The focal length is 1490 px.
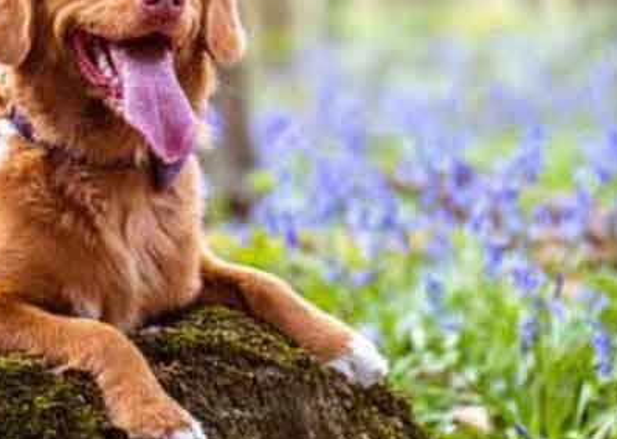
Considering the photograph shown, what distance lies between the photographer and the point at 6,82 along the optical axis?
13.3 ft

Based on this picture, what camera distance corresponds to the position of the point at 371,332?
5234 millimetres

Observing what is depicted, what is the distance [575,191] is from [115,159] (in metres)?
2.43

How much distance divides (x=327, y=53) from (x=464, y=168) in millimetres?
11461

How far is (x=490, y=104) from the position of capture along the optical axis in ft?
40.0

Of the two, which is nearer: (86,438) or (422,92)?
(86,438)

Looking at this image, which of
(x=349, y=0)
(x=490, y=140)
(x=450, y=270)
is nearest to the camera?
(x=450, y=270)

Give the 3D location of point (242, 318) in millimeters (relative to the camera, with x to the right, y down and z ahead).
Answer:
(-179, 269, 4035)

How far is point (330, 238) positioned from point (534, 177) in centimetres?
101

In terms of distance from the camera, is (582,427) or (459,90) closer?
(582,427)

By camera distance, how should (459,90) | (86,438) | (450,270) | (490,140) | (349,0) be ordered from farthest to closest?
(349,0)
(459,90)
(490,140)
(450,270)
(86,438)

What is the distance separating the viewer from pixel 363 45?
62.9ft

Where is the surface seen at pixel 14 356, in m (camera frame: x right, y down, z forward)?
(-0.70, 0.33, 3.51)

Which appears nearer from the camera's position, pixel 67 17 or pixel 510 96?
pixel 67 17

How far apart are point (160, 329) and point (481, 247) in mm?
2179

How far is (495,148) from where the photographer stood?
34.1 feet

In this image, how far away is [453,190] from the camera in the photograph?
5.94 meters

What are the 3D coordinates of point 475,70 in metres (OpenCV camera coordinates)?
(1.70, -1.53, 15.34)

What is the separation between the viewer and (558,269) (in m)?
5.30

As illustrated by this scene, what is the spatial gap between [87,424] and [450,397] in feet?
6.59

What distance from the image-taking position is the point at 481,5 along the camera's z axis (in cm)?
2602

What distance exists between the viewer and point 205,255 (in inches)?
171

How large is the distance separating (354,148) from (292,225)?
3280 mm
